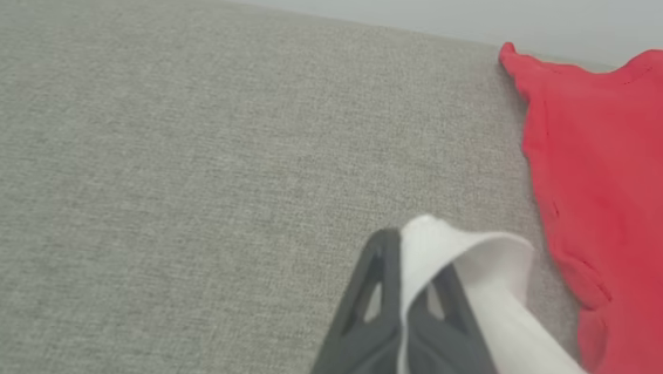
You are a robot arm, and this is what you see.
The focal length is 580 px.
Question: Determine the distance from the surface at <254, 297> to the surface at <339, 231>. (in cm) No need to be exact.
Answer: 4cm

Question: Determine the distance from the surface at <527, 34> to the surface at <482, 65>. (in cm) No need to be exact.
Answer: 23cm

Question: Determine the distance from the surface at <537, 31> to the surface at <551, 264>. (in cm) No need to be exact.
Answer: 40cm

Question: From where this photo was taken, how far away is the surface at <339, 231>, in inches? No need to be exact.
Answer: 9in

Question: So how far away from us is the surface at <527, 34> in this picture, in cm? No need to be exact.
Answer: 55cm

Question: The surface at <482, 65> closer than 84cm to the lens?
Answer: yes

